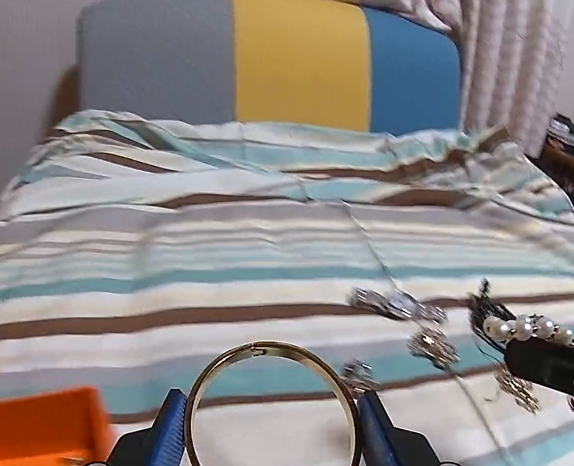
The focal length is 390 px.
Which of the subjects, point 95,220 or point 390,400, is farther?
point 95,220

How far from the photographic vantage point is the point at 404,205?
0.541 m

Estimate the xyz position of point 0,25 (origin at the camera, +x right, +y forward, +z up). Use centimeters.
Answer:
(-86.4, 84.2, 71.3)

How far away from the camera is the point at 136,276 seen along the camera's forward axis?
1.065 ft

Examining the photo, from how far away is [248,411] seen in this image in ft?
0.708

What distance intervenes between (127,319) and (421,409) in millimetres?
229

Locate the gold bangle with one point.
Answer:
[275,435]

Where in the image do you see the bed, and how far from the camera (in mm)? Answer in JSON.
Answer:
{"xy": [161, 274], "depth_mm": 329}

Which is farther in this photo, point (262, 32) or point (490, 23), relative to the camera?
point (490, 23)

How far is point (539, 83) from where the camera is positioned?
50.02 inches

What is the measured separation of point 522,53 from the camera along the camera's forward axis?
1219mm

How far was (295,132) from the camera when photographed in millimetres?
985

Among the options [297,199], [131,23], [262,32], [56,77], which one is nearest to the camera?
[297,199]

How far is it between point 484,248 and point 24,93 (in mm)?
1297

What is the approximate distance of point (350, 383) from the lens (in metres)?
0.250

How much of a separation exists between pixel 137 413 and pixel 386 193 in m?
0.467

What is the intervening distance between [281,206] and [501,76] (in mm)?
1257

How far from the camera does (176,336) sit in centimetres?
26.7

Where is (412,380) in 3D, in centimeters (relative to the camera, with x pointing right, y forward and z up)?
(9.3, 25.8, -10.5)
